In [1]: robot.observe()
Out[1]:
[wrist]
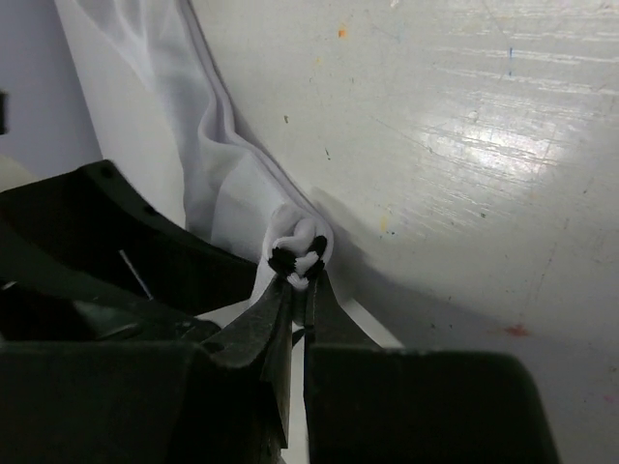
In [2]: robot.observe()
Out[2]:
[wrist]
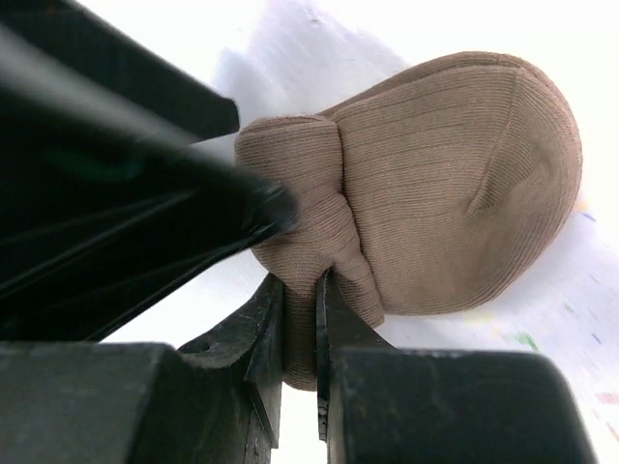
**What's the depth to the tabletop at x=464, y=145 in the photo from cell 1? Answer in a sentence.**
Seen from the camera, the tabletop at x=464, y=145 in the photo from cell 1 lies at a depth of 8.8 cm.

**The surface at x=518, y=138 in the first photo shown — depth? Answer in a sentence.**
The distance from the camera to the surface at x=518, y=138 in the first photo shown comes out to 7.8 cm.

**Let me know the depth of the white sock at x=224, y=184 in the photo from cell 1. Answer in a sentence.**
The estimated depth of the white sock at x=224, y=184 in the photo from cell 1 from the camera is 18.4 cm.

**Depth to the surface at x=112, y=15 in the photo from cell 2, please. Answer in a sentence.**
From the lens, the surface at x=112, y=15 in the photo from cell 2 is about 19.2 cm away.

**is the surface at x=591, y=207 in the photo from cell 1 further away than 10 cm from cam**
No.

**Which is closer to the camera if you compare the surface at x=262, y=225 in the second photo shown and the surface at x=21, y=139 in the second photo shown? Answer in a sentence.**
Of the surface at x=21, y=139 in the second photo shown and the surface at x=262, y=225 in the second photo shown, the one nearer the lens is the surface at x=21, y=139 in the second photo shown.

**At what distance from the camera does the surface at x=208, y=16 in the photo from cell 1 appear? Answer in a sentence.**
The distance from the camera to the surface at x=208, y=16 in the photo from cell 1 is 16.5 cm.

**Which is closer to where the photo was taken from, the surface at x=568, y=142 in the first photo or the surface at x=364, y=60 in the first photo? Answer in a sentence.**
Looking at the surface at x=568, y=142 in the first photo and the surface at x=364, y=60 in the first photo, what sits nearer the lens is the surface at x=568, y=142 in the first photo.

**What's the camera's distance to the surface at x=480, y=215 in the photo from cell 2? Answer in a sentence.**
Seen from the camera, the surface at x=480, y=215 in the photo from cell 2 lies at a depth of 12.4 cm.

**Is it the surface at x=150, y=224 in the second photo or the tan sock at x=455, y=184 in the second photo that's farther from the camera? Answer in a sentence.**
Between the surface at x=150, y=224 in the second photo and the tan sock at x=455, y=184 in the second photo, the more distant from the lens is the tan sock at x=455, y=184 in the second photo.

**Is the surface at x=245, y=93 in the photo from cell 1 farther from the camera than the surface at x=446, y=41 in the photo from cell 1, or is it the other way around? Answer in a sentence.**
As for the surface at x=245, y=93 in the photo from cell 1 and the surface at x=446, y=41 in the photo from cell 1, the farther away is the surface at x=245, y=93 in the photo from cell 1.

